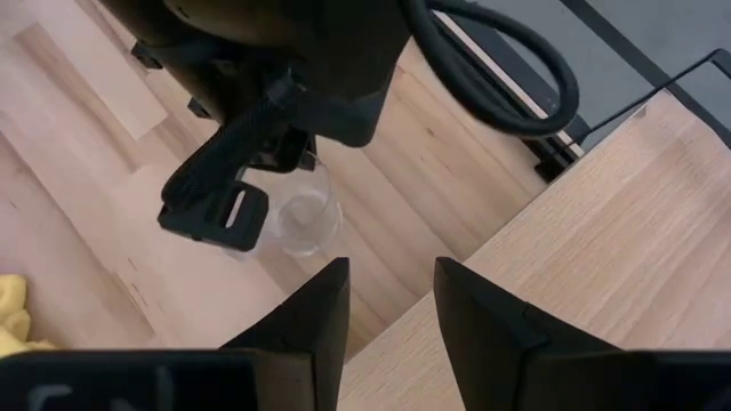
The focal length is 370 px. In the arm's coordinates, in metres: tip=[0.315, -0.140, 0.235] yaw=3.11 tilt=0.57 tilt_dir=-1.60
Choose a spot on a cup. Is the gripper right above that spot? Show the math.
Cup: pixel (299, 217)
Where the gripper would land: (374, 280)
Error right in the image ≈ -0.072 m
Error up in the image ≈ 0.059 m
Image right, in the arm's axes = (cos(yaw), sin(yaw)) = (cos(3.11), sin(3.11)) = (-1.000, 0.032)
Image up, in the arm's axes = (-sin(yaw), cos(yaw)) = (-0.032, -1.000)
Move = error right · image right + error up · image up = -0.072 · (-1.000, 0.032) + 0.059 · (-0.032, -1.000) = (0.070, -0.061) m
New position = tip + move = (0.315, -0.140) + (0.070, -0.061) = (0.385, -0.201) m
Length of the move = √(0.070² + (-0.061)²) = 0.093 m
Lined up (within 0.02 m)? 0.093 ≥ 0.02, so no
